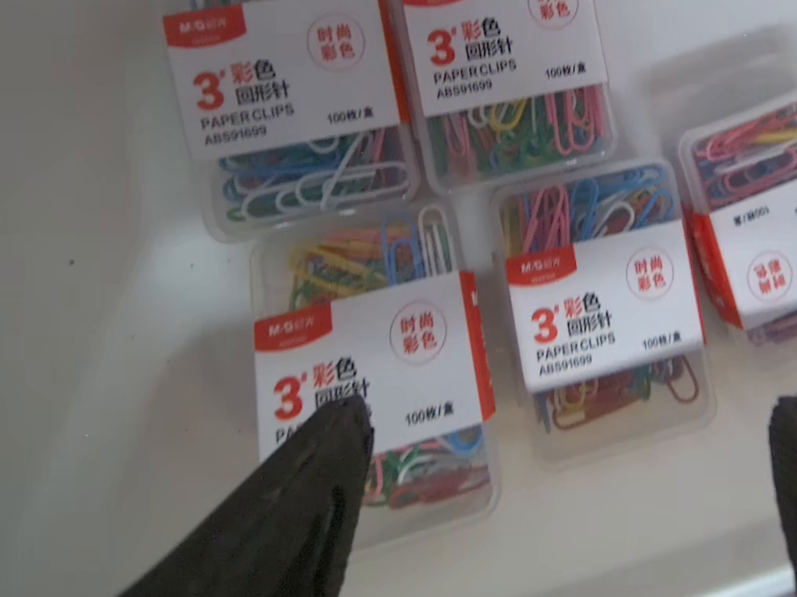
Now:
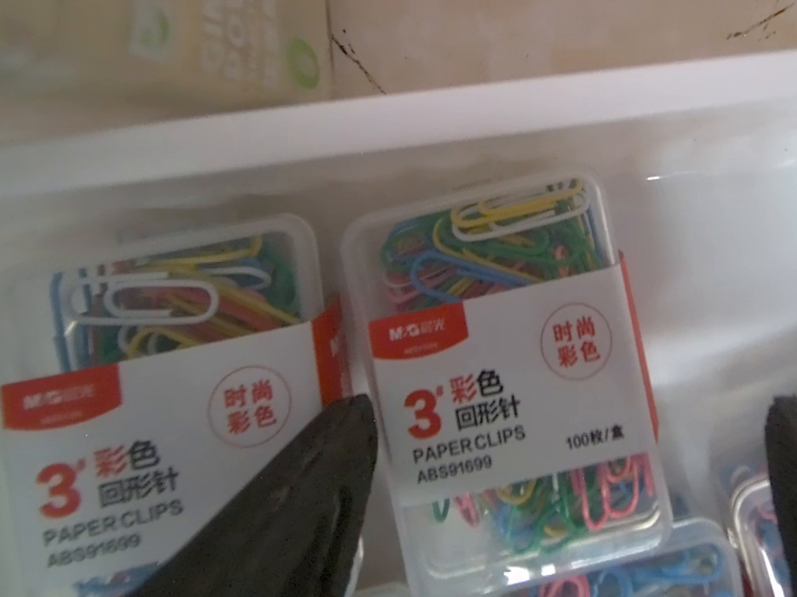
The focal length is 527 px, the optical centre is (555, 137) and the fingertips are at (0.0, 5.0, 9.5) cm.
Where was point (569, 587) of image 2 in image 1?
[552, 192]
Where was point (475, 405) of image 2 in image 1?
[480, 43]
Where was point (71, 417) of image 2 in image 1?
[213, 40]
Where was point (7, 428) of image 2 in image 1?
[169, 45]
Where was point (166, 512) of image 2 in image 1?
[283, 112]
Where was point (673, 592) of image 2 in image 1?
[629, 197]
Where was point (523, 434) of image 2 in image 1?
[515, 66]
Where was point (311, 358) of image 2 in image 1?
[377, 13]
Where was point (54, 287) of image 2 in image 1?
out of view
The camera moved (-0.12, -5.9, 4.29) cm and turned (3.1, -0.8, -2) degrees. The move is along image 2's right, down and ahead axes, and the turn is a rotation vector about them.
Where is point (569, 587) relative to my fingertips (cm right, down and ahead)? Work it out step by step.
Match in image 1: (552, 192)
Lens distortion: small
With the camera's turn undone = (552, 192) rotated by (-3.1, 0.8, 2) degrees = (557, 221)
Disparity in y = 221 - 587 = -366 px
Pixels from centre = 221 - 137 = 84 px
Depth = (focal length * move down - pixels from centre * move ahead) / disparity = (527 * (-5.9) - 84 * 4.29) / (-366) = (-3109.3 - 360.36) / (-366) = -3469.66 / (-366) = 9.5 cm
Right of the camera ≈ 0.2 cm
Down from the camera ≈ 7.6 cm
From the fingertips = (right, down, depth) - fingertips = (0.2, 7.6, 9.5) - (0.0, 5.0, 9.5) = (0.2, 2.6, 0.0) cm
Between the fingers? no
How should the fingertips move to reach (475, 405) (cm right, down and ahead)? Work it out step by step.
Match in image 1: (480, 43)
Lens distortion: small
With the camera's turn undone = (480, 43) rotated by (-3.1, 0.8, 2) degrees = (491, 70)
Disparity in y = 70 - 405 = -335 px
Pixels from centre = 70 - 137 = -67 px
Depth = (focal length * move down - pixels from centre * move ahead) / disparity = (527 * (-5.9) - (-67) * 4.29) / (-335) = (-3109.3 - (-287.43)) / (-335) = -2821.87 / (-335) = 8.4 cm
Right of the camera ≈ -1.3 cm
Down from the camera ≈ 4.0 cm
From the fingertips = (right, down, depth) - fingertips = (-1.3, 4.0, 8.4) - (0.0, 5.0, 9.5) = (-1.3, -1.0, -1.1) cm
Between the fingers? maybe
